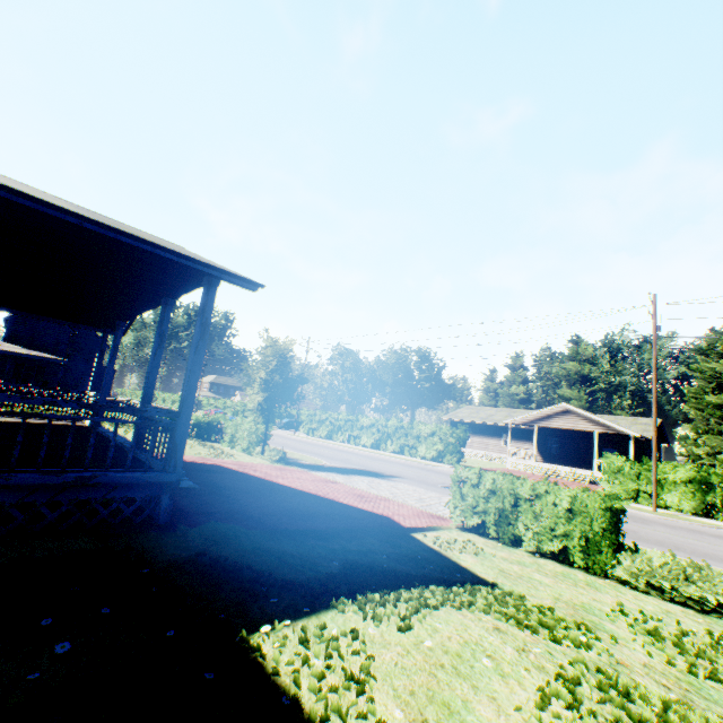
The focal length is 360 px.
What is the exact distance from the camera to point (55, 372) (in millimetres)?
39750

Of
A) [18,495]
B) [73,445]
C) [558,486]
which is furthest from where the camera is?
[558,486]

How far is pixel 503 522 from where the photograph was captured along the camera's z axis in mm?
9695

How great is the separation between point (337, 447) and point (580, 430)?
23.4 m

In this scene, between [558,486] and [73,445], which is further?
[558,486]

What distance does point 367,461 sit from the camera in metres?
25.6

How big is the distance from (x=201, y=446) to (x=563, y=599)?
55.2 feet

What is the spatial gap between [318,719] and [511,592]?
173 inches

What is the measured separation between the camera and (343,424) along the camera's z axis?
40.9 metres

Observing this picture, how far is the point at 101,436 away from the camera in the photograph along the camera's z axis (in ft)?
32.0

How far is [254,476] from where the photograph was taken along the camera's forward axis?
12.9m

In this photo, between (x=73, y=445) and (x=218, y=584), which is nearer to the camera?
(x=218, y=584)

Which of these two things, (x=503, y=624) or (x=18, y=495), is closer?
(x=503, y=624)

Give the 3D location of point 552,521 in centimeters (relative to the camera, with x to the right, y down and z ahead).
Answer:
(472, 394, 891)

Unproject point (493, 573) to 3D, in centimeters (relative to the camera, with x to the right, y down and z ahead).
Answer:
(255, 410, 700)

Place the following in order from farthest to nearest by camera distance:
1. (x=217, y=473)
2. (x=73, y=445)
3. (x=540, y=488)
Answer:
(x=217, y=473) → (x=540, y=488) → (x=73, y=445)

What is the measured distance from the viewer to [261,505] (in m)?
8.48

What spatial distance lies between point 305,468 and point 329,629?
15641 millimetres

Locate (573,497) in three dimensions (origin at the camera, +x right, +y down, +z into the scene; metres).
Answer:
(5.21, 3.35, 8.89)

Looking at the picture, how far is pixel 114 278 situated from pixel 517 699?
8811 mm

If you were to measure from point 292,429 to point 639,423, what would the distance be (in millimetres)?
43242

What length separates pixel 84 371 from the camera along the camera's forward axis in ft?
136

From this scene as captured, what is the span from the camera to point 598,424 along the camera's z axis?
102ft
